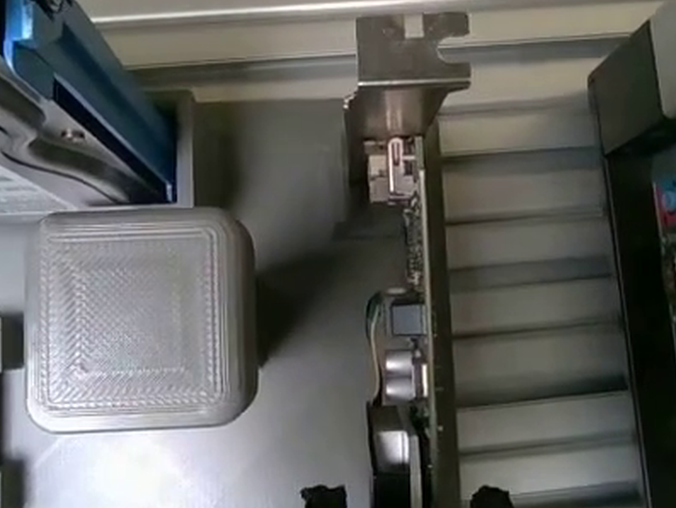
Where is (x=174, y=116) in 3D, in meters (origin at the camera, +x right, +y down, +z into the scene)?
(-0.047, -0.039, 0.194)

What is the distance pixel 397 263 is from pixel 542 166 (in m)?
0.06

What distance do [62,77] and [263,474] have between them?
0.485 feet

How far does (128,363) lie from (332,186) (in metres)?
0.15

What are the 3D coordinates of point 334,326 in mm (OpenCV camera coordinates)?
(-1, 24, 226)

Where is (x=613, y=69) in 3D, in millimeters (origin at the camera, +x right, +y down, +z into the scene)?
(88, -59, 211)

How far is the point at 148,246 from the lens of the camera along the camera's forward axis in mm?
86

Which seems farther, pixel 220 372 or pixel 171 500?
pixel 171 500

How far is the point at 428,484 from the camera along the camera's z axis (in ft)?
0.48

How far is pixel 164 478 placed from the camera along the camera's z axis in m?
0.22

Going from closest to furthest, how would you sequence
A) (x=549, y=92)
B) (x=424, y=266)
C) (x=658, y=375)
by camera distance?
(x=424, y=266)
(x=658, y=375)
(x=549, y=92)

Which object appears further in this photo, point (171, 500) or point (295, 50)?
point (295, 50)

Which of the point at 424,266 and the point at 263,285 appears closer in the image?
the point at 424,266

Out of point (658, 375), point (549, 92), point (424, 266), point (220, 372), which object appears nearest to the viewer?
point (220, 372)

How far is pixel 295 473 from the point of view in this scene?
0.22 m

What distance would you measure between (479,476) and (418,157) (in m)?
0.13

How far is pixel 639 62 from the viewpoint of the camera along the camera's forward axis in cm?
19.5

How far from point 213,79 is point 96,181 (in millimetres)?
87

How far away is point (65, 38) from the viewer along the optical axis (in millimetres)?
117

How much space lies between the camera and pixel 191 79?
242mm

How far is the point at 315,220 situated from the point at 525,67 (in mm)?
96

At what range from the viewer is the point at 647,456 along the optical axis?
0.21 metres

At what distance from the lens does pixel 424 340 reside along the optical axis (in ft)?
0.49
